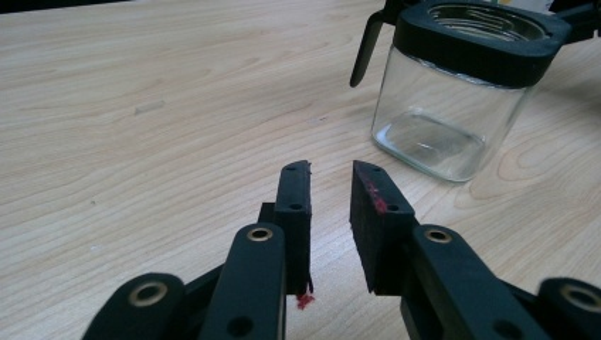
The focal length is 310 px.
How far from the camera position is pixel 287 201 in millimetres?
84

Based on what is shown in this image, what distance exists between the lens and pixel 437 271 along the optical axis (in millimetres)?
58

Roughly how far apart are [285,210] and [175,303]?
0.111 ft

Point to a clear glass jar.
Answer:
(454, 106)

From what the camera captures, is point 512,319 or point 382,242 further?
point 382,242

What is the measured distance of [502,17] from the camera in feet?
0.78

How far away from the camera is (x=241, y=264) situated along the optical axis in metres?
0.06

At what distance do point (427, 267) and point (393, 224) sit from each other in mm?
14

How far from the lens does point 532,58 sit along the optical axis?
19.5cm

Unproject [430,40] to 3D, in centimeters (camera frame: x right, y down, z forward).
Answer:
(9.2, -9.2, 21.8)

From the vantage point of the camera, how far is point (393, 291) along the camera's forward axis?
82 mm

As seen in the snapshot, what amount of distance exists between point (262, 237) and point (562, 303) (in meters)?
0.06

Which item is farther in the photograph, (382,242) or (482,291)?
(382,242)

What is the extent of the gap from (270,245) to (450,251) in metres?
0.04

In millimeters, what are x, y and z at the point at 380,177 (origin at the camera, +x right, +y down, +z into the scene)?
(25, 2, 95)

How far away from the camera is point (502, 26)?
0.23 m

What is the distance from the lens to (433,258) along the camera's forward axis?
0.06 m
